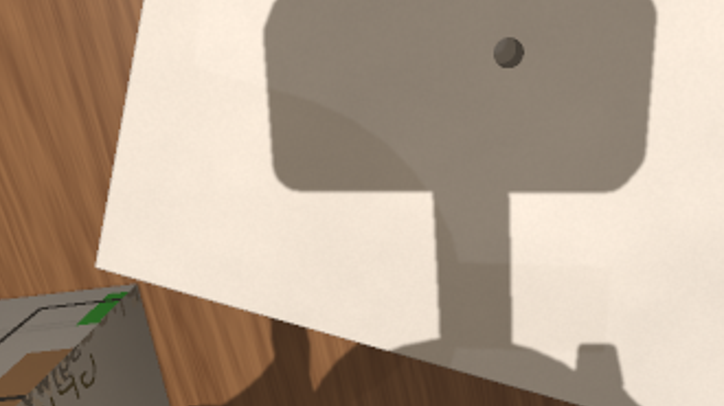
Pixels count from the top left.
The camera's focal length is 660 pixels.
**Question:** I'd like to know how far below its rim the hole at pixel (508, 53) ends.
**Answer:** 1cm

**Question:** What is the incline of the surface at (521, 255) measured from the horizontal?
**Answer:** 0 deg

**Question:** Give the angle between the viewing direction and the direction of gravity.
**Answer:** 18 deg

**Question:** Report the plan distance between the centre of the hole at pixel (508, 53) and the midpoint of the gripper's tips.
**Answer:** 6cm

